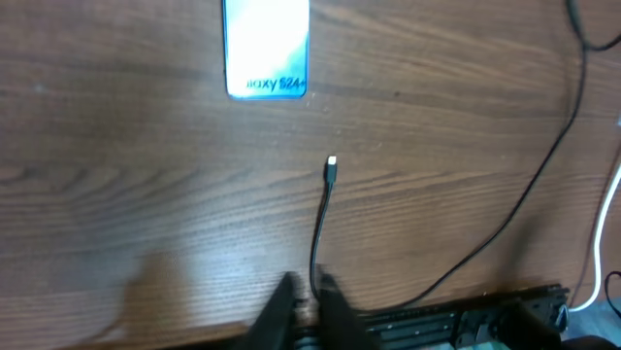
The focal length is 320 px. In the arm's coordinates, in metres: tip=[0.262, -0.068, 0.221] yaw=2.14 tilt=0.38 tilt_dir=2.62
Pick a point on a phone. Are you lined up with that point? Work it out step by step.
Phone: at (266, 23)
Where the gripper would land: (231, 146)
Gap right in the picture ≈ 0.036 m
Gap up in the picture ≈ 0.110 m
Picture right, in the arm's axes = (cos(yaw), sin(yaw)) = (cos(2.14), sin(2.14)) = (-0.539, 0.842)
Picture up, in the arm's axes = (-sin(yaw), cos(yaw)) = (-0.842, -0.539)
Move = gap right · picture right + gap up · picture up = 0.036 · (-0.539, 0.842) + 0.110 · (-0.842, -0.539) = (-0.112, -0.029) m
Goal = tip + move = (0.262, -0.068) + (-0.112, -0.029) = (0.150, -0.097) m
Length of the move = √((-0.112)² + (-0.029)²) = 0.116 m
Lined up (within 0.02 m)? 0.116 ≥ 0.02, so no
